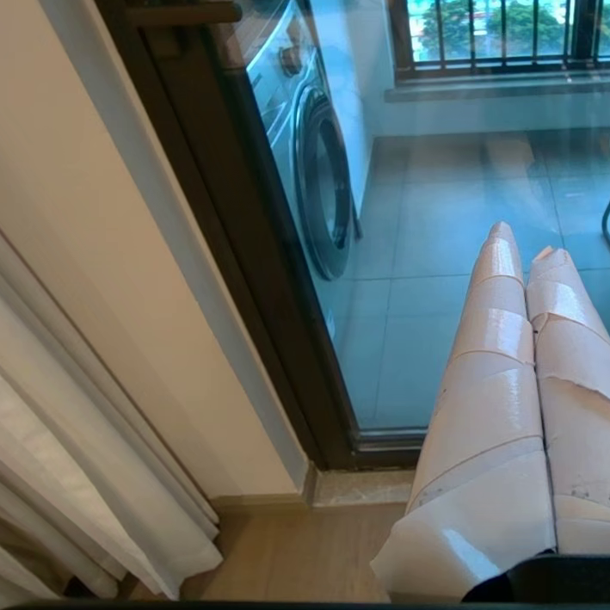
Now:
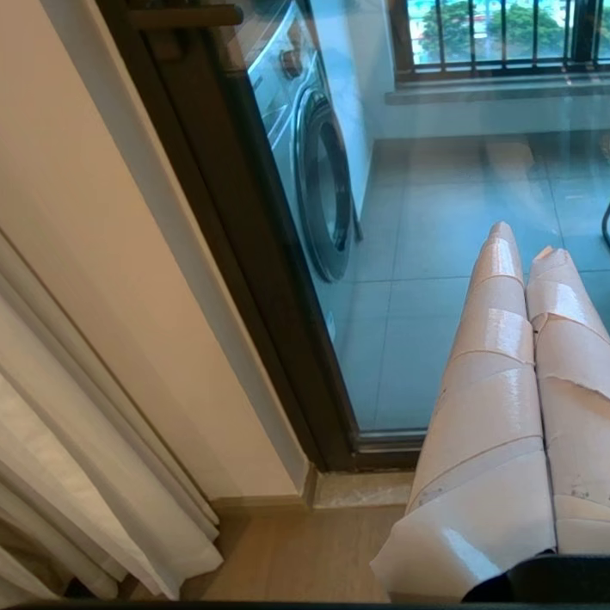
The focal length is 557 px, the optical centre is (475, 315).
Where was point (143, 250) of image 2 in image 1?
[141, 249]
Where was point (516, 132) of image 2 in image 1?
[516, 130]
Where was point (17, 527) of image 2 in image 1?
[16, 526]
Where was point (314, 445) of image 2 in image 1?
[314, 443]
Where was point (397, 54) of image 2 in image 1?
[396, 51]
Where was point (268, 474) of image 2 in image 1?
[267, 473]
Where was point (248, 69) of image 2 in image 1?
[247, 66]
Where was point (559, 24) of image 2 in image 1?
[559, 21]
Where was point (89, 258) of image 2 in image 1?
[87, 256]
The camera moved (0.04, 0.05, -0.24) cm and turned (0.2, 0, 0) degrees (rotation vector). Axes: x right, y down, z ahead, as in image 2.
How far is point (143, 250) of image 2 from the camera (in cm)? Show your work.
In image 1: (141, 249)
Lens distortion: small
Without the rotation = (141, 249) rotated by (-0.2, 0, 0) degrees = (141, 251)
Shift in x = 141 − 143 = -2 px, too small to triangulate
Estimated depth ≈ 75.8 cm
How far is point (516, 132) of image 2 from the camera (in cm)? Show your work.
In image 1: (516, 130)
Lens distortion: small
Without the rotation = (516, 130) rotated by (-0.2, 0, 0) degrees = (516, 132)
Shift in x = 516 − 516 = 0 px, too small to triangulate
Estimated depth ≈ 80.0 cm
